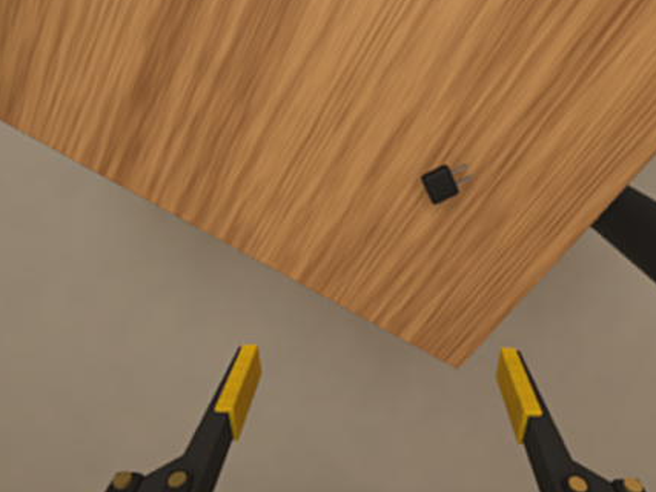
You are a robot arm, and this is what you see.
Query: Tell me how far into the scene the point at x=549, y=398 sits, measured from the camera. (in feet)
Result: 4.3 feet
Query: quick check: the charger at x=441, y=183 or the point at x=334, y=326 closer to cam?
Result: The charger at x=441, y=183
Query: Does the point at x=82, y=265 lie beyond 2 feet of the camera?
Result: Yes
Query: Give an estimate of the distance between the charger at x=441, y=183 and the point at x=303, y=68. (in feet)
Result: 0.5 feet
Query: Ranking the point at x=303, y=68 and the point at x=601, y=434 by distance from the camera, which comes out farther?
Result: The point at x=601, y=434
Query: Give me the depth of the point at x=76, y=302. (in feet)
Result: 4.4 feet
